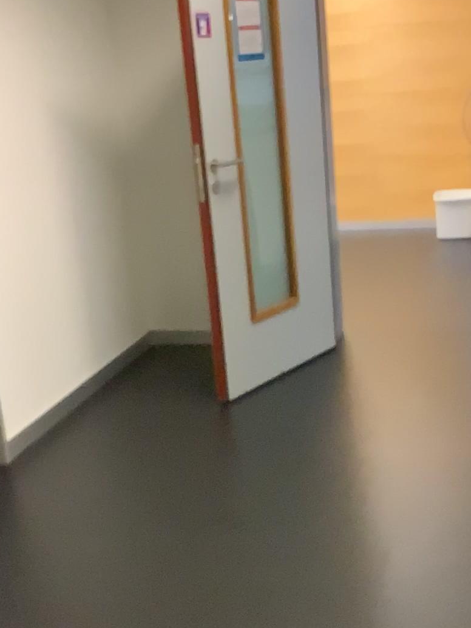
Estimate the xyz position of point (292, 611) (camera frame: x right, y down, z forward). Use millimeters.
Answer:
(149, 787, 2537)

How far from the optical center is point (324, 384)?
4.33m

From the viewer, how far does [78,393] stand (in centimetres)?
440

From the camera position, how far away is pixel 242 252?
4.30 metres

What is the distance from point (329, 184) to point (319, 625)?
2810 mm

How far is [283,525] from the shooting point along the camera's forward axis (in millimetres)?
3037

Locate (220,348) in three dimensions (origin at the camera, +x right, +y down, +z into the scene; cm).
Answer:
(-7, 15, 418)

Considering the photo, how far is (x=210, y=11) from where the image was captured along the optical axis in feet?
12.9

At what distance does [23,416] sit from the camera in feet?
12.9

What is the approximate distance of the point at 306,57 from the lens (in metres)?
4.51

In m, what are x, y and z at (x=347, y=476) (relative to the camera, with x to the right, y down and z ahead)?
(0.39, 0.56, 3.35)

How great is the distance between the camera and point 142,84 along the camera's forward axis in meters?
5.00

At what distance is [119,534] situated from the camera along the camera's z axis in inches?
121
